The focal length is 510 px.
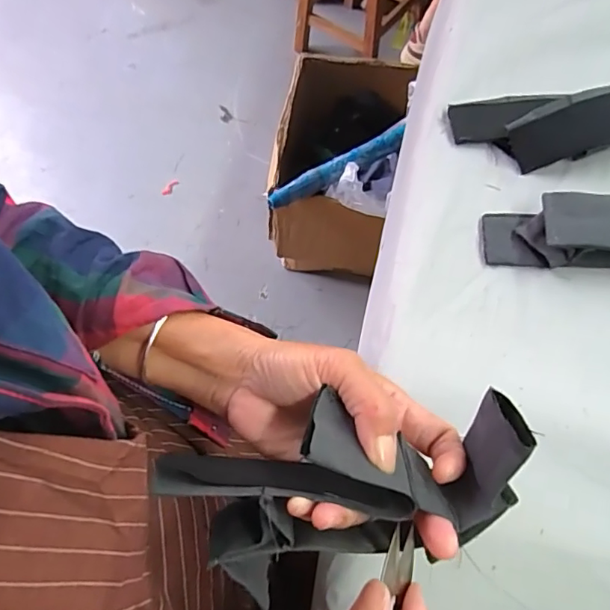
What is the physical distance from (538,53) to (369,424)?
1.398 ft

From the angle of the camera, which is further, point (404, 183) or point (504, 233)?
point (404, 183)

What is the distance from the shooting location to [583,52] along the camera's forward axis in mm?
496

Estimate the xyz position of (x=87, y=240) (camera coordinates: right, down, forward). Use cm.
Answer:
(-13.3, -3.6, 32.1)

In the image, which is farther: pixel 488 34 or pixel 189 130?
pixel 189 130

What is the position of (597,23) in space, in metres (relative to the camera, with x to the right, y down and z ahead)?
(0.280, -0.263, 0.521)

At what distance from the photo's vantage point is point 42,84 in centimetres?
158.8

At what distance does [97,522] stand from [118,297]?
13.2 cm

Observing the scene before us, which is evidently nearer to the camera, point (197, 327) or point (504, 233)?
point (197, 327)

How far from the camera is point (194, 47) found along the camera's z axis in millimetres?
1636

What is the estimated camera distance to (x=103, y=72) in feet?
5.243

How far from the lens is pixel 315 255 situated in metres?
1.115

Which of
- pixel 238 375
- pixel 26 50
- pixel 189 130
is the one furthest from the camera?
pixel 26 50

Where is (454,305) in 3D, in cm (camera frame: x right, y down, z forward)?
(11.1, 0.4, 37.7)

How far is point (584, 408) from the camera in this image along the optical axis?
336 millimetres

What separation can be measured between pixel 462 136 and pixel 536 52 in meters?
0.123

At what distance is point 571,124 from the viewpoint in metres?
0.426

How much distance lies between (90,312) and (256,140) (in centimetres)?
123.8

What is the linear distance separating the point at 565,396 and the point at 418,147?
0.244 meters

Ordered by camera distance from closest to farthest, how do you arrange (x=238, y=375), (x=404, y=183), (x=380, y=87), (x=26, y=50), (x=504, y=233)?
(x=238, y=375) → (x=504, y=233) → (x=404, y=183) → (x=380, y=87) → (x=26, y=50)

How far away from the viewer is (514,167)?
439 millimetres

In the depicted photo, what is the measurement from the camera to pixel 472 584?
0.932 feet

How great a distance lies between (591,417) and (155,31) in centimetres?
171.9
